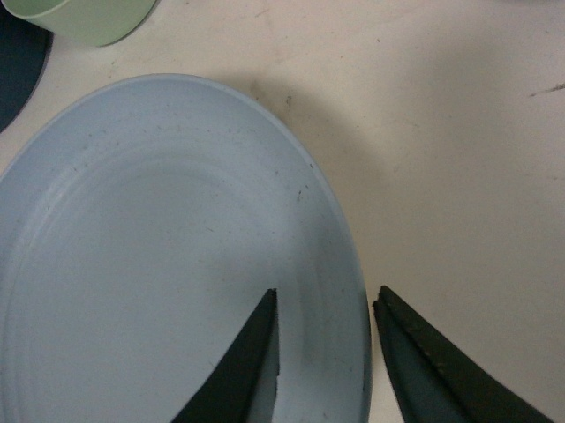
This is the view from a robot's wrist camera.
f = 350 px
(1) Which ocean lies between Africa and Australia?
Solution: The Indian Ocean lies between Africa and Australia.
(2) Depth of the spot at pixel (184, 136) minus depth of the spot at pixel (537, 82)? Use centimeters. Return JSON.
Solution: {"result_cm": 3.2}
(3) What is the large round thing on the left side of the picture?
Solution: It is a pale bluish-grey plate.
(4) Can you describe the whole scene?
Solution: A pale, bluish-grey plate lies on a light-coloured surface and fills much of the left side of the view. Two dark gripper fingers reach in from the bottom, on either side of the plate's rim. Part of a light green object and a dark object can be seen in the top left corner.
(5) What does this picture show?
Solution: It shows a close view of an empty pale plate on a light surface, with two dark gripper fingers at the bottom edge.
(6) Distance from the blue plate near (177, 264) to the spot at pixel (184, 136)? Use centimeters. Return JSON.
Solution: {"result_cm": 6.2}
